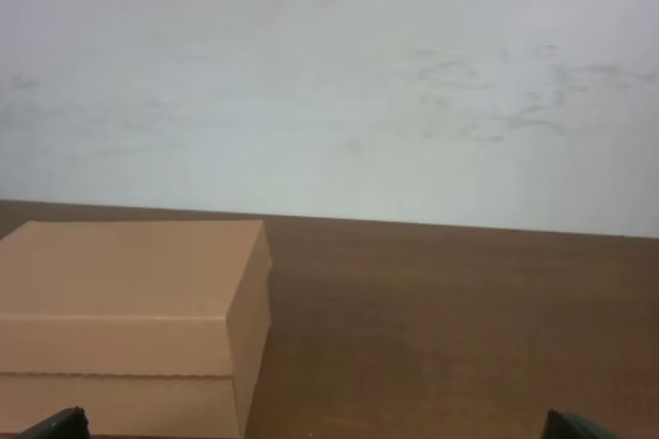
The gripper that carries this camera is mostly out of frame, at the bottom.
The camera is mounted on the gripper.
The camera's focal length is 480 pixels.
For the fingertips to be even with the box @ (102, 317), the arm must advance 6.1 in.
The box is positioned to the gripper's left.
